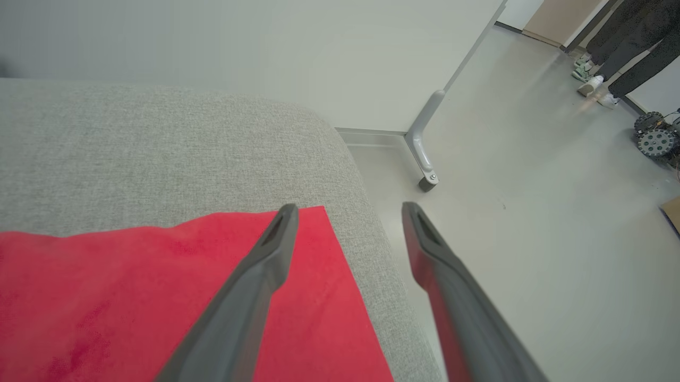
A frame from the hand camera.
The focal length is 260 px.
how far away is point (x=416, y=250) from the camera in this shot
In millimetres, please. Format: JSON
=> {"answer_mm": 86}
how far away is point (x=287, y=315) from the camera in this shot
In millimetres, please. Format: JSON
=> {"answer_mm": 168}
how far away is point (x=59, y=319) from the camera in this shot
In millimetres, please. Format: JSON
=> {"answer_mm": 129}
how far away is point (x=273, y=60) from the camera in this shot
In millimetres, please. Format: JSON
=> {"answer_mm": 560}
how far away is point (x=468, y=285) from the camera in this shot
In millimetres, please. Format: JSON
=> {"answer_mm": 70}
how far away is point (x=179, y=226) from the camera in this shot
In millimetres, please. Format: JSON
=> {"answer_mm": 182}
